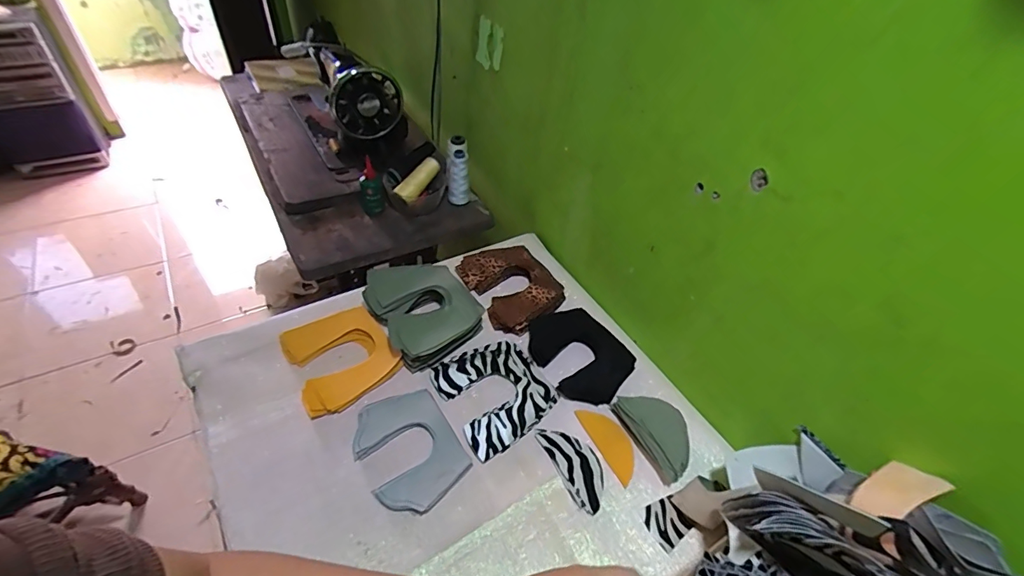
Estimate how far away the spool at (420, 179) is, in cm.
93.6
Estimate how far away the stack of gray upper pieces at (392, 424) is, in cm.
58.8
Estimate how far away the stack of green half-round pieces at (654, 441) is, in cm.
63.0
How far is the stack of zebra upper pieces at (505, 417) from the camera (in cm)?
66.5
